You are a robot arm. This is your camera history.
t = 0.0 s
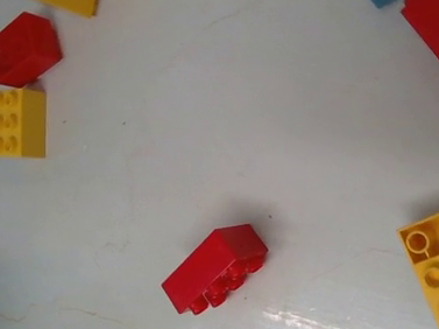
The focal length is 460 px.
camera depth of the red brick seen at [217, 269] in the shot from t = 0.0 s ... 8.8 in.
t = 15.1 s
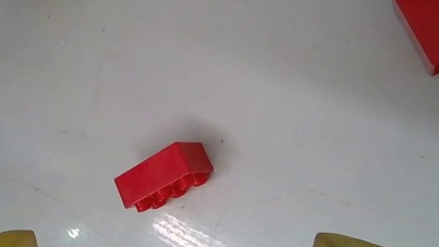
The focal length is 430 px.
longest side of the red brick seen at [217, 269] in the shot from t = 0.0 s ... 2.2 in.
